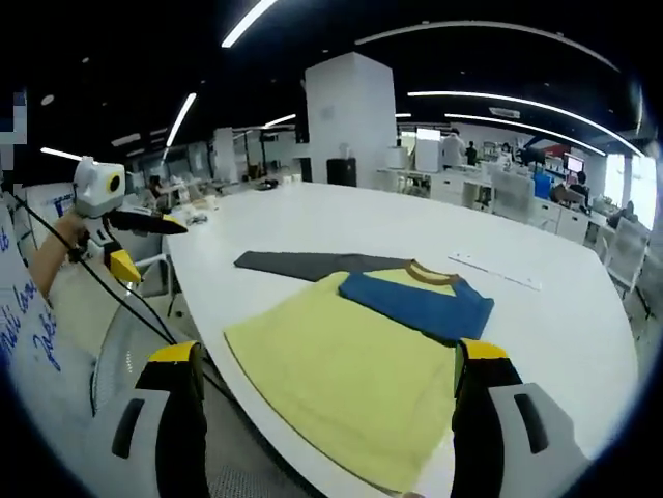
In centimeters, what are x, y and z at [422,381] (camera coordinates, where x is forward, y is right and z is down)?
(23.8, 12.7, 17.9)

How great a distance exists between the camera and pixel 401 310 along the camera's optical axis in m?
0.370

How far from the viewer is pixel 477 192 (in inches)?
82.98

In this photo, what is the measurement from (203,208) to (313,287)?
1169 mm

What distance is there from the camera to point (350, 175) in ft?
9.263

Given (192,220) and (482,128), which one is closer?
(192,220)

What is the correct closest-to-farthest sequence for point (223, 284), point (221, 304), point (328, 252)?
point (221, 304), point (223, 284), point (328, 252)

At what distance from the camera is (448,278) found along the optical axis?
0.439 m

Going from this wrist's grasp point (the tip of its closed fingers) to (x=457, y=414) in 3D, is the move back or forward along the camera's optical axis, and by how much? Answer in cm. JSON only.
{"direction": "back", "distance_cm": 7.2}

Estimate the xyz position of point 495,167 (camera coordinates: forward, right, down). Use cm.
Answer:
(144.4, 150.1, -73.4)

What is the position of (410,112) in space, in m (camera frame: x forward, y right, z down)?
(5.412, 2.504, -4.172)

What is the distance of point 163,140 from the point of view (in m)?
4.522

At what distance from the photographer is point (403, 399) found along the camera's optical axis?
218 millimetres

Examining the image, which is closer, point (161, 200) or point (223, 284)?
point (223, 284)

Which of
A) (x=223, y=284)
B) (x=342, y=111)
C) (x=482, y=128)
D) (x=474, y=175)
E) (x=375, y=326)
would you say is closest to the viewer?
(x=375, y=326)

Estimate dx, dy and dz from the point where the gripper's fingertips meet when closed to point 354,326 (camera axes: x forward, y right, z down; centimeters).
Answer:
(22.4, 3.2, 7.4)

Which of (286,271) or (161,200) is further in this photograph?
(161,200)

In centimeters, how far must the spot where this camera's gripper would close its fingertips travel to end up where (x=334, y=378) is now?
18.1

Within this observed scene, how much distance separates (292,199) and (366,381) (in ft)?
3.624

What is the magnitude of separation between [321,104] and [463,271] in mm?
3288

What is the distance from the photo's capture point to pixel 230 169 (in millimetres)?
5870

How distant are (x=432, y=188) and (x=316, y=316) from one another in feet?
7.719

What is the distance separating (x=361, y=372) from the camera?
0.875ft

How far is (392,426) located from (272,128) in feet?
22.694

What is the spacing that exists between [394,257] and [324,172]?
3.025 m

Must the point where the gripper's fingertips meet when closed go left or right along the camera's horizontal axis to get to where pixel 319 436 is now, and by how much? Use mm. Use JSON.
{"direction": "left", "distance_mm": 22}

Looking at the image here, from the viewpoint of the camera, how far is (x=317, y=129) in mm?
3065
